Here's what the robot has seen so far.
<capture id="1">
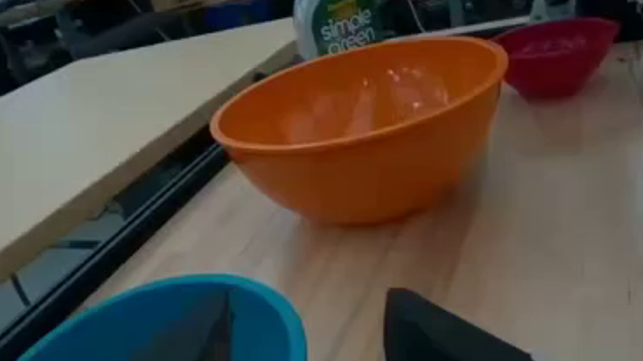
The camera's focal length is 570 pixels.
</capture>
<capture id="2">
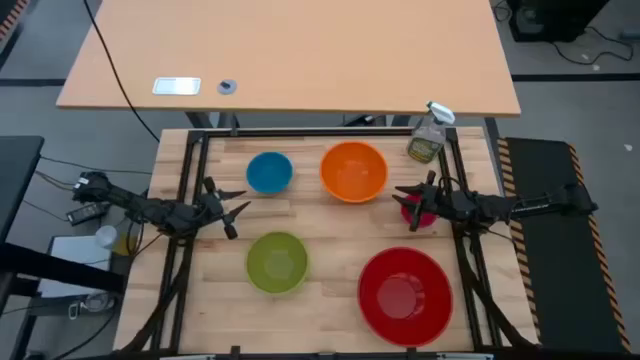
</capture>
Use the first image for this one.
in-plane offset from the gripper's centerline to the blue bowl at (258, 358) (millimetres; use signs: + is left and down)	(16, 102)
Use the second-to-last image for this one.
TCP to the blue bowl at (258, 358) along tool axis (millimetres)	139
